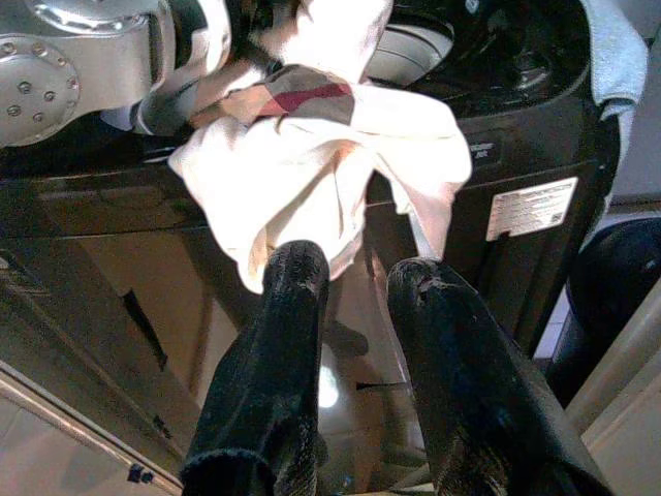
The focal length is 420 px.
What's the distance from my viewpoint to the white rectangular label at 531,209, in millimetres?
Around 300 mm

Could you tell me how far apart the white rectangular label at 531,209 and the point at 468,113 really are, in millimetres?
Around 89 mm

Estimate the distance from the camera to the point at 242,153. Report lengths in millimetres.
Around 259 mm

